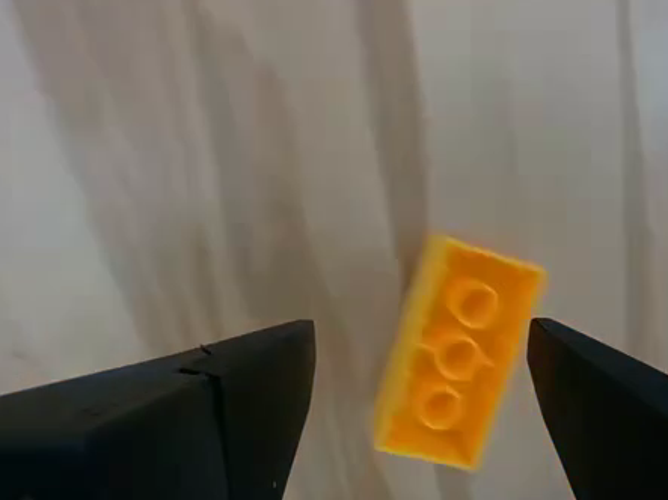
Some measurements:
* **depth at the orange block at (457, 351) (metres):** 0.134
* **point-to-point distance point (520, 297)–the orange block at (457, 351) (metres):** 0.023
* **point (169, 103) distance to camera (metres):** 0.141
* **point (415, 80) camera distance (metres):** 0.144
